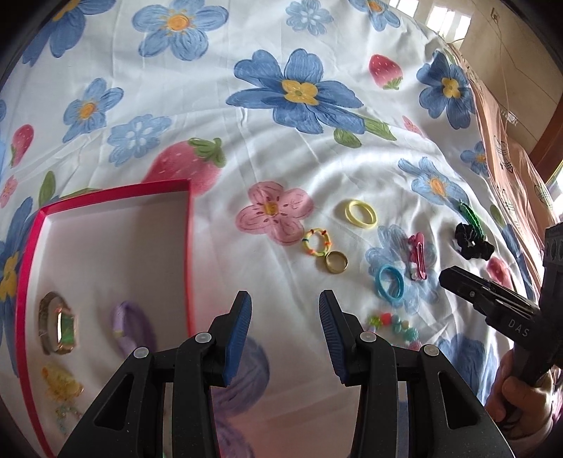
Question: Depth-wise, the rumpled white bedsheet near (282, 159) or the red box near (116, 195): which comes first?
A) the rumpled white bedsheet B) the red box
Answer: B)

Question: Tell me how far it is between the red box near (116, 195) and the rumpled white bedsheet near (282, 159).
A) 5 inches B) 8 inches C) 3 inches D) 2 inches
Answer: B)

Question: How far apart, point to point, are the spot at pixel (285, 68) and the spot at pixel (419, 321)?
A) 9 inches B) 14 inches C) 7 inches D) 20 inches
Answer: D)

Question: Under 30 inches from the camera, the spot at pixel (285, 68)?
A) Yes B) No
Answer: A)

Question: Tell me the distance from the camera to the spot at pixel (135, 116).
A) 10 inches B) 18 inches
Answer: A)

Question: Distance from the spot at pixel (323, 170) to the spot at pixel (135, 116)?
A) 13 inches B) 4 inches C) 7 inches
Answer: A)

